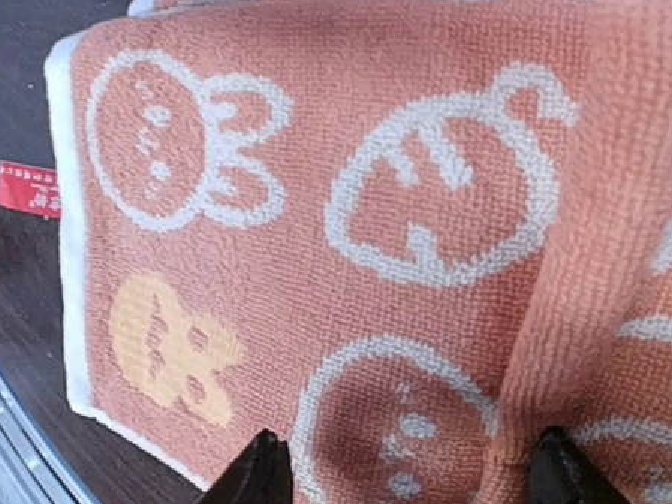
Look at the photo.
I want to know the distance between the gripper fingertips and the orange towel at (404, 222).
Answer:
Close to 4.8 cm.
